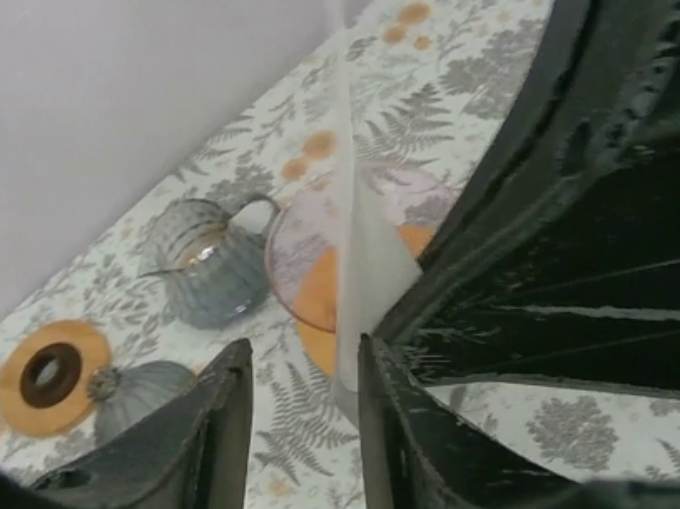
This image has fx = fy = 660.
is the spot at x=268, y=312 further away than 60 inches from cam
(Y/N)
N
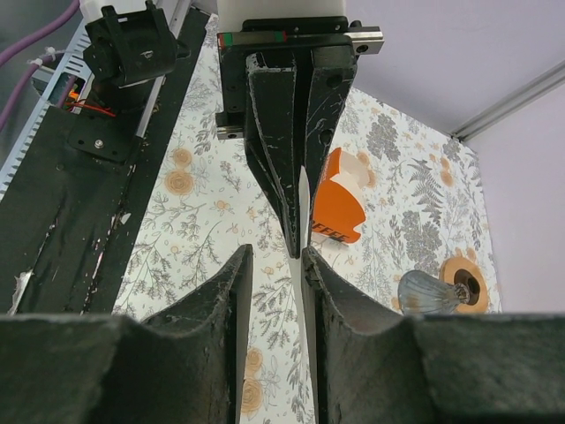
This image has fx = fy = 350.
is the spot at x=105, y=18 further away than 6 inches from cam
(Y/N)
Y
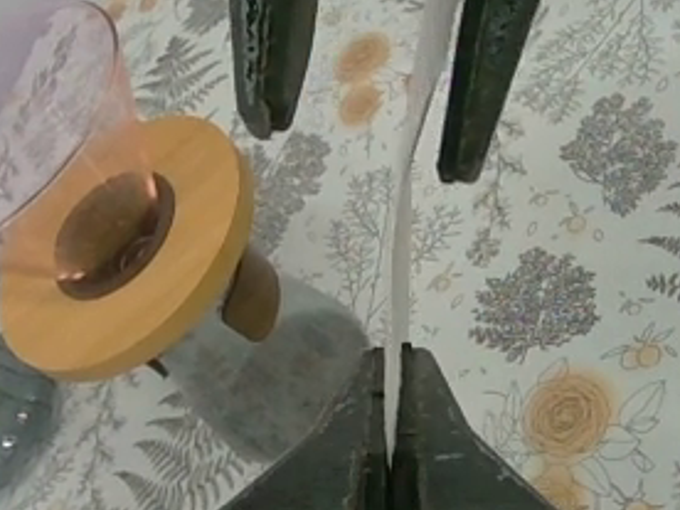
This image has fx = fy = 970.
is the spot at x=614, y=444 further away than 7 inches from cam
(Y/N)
Y
